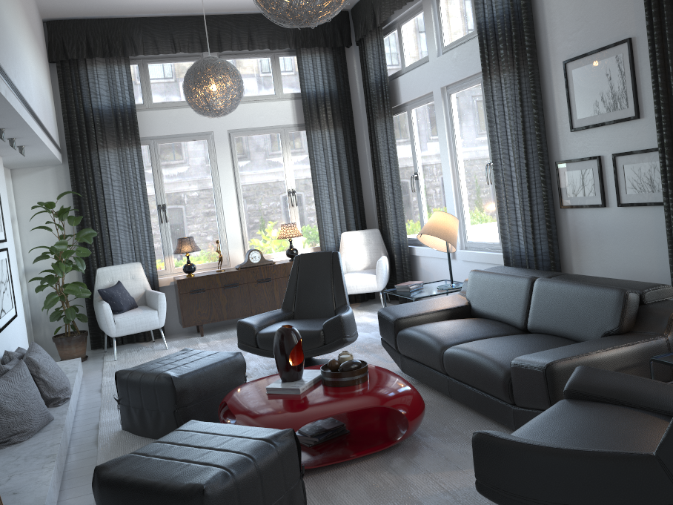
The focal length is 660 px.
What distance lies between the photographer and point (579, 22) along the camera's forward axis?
4089 mm

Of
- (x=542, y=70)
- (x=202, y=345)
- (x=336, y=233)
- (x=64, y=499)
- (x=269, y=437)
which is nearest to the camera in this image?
(x=269, y=437)

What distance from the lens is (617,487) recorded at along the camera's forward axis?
187 centimetres

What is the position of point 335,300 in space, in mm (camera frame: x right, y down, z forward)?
(-9, 361, 4975)

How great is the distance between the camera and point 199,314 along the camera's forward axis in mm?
6550

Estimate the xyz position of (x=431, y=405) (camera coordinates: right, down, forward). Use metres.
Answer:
(0.53, 0.85, 3.73)

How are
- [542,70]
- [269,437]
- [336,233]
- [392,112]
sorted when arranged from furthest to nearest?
[336,233]
[392,112]
[542,70]
[269,437]

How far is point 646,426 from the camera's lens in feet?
7.27

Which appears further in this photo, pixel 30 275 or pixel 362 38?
pixel 362 38

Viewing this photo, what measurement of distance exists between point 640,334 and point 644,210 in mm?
1063

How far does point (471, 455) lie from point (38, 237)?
5105 millimetres

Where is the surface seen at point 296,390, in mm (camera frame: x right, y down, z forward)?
(-197, 671, 3239)

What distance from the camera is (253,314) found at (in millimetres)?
6734

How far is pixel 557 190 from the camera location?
15.0 feet

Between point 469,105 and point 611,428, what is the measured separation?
3822 mm

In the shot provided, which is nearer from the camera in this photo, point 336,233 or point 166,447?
point 166,447

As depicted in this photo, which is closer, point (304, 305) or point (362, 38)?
point (304, 305)

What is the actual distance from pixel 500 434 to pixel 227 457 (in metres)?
0.94

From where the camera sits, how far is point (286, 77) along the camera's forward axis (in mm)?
7255

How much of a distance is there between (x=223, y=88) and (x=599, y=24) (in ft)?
9.44

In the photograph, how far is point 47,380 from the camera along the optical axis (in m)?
4.12

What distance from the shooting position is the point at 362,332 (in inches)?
232

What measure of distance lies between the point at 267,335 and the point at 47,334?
3.13 metres
